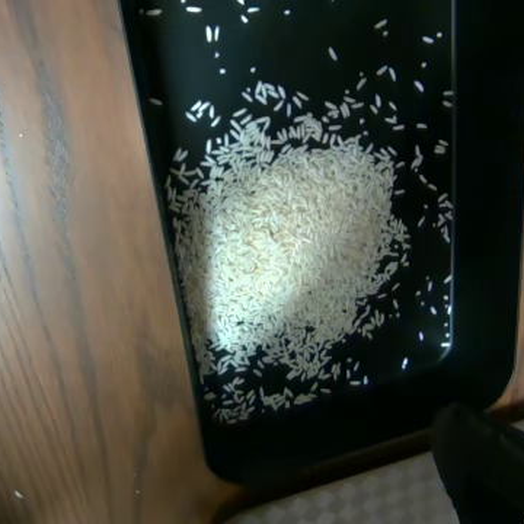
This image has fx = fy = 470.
The horizontal offset in the image from the tool tip to the black tray located at <259, 449> is 31 millimeters to the right.
The camera is separated from the black tray located at <259, 449> by 281 millimeters.
Looking through the wrist camera, the vertical separation between the gripper's forward line and the black tray located at <259, 449> is 150 millimeters down.
